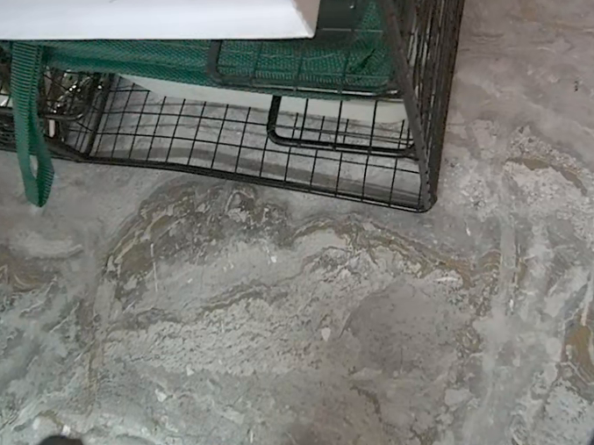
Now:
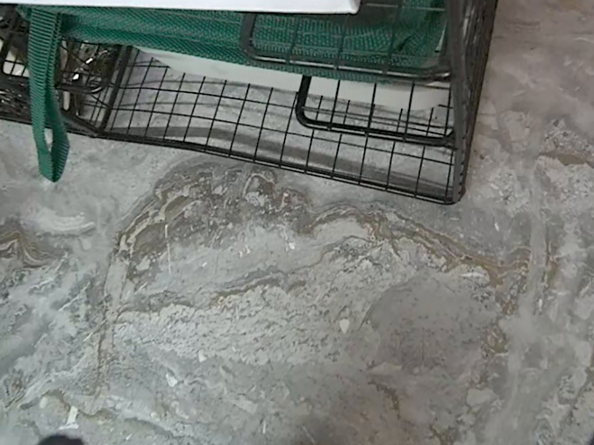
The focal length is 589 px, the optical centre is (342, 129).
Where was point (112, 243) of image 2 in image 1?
[100, 264]
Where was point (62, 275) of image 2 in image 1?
[52, 297]
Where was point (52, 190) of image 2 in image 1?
[39, 215]
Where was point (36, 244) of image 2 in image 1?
[26, 268]
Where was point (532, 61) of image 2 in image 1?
[497, 71]
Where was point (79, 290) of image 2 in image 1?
[69, 311]
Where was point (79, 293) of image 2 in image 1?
[69, 315]
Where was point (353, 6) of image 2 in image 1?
[309, 31]
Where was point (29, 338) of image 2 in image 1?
[21, 361]
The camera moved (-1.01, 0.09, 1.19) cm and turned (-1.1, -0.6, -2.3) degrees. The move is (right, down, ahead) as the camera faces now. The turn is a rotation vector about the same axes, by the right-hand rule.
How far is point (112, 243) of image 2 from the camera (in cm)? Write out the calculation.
Match in image 1: (100, 264)
Lens distortion: small, but non-square pixels can throw off triangulation
Depth by eye ≈ 33.9 cm
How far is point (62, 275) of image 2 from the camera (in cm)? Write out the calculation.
Match in image 1: (52, 297)
Lens distortion: small, but non-square pixels can throw off triangulation
Depth by eye ≈ 34.2 cm
